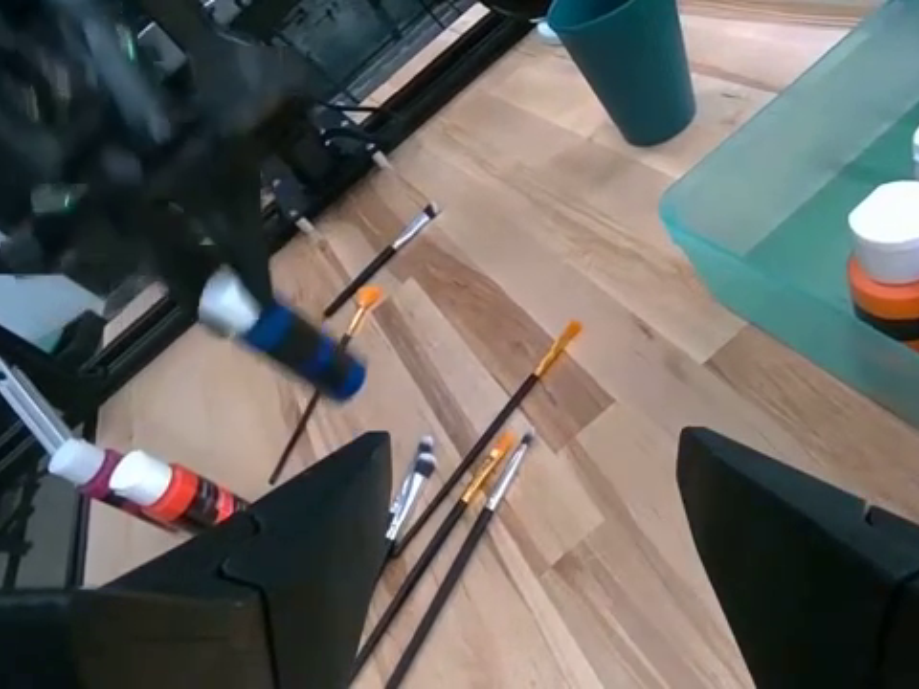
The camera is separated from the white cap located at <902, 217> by 0.193 metres.
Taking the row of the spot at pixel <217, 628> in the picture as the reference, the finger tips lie above it.
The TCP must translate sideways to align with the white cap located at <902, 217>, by 0.121 metres to the right.
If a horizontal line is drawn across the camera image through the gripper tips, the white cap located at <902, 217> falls above it.
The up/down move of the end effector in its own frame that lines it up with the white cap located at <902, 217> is 0.025 metres up.
